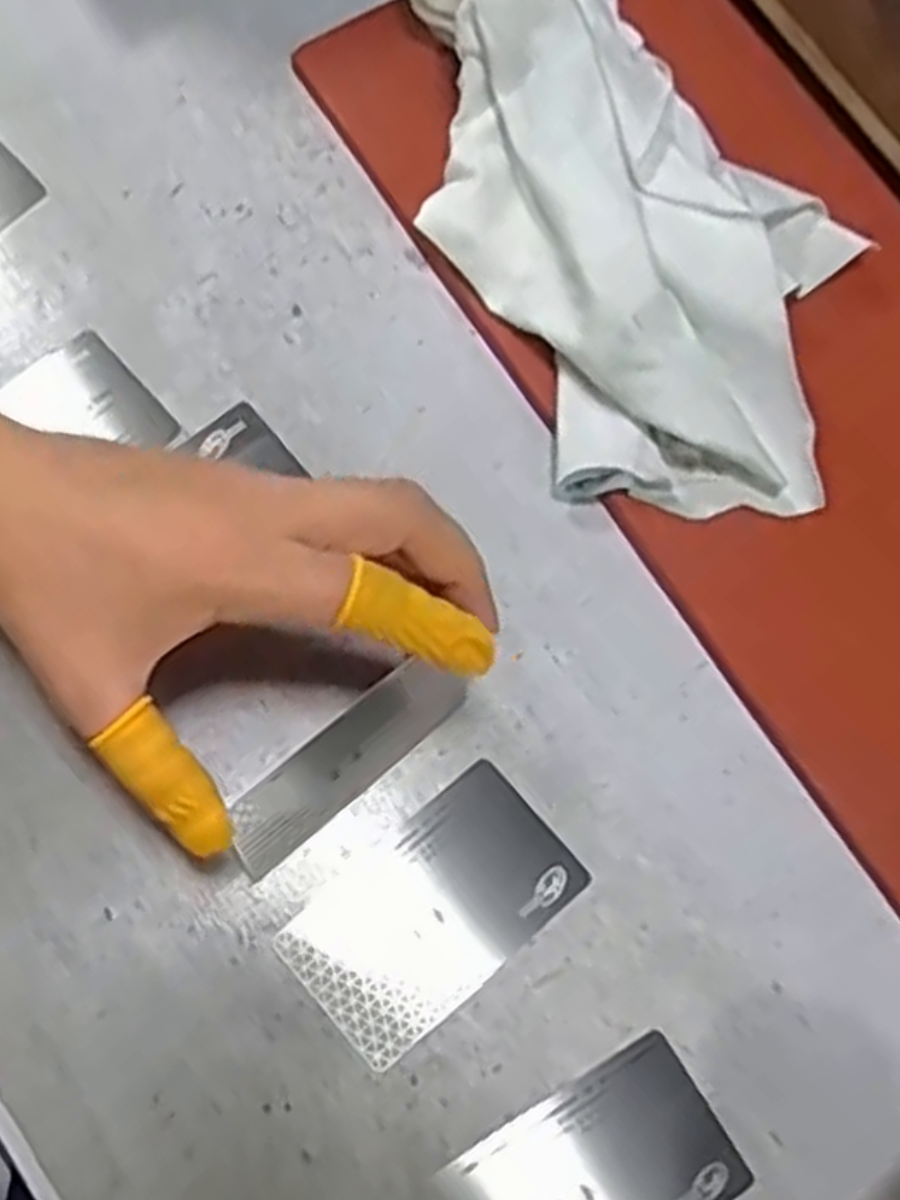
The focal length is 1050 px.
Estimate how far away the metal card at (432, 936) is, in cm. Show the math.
Edge pixels: (322, 1011), (543, 821)
Real span ≈ 8.8 cm
Span in the image = √((543 - 322)² + (1011 - 821)²) = 291 px
Distance = focal length · real span / span in the image = 1050 · 8.8 / 291 = 31.8 cm
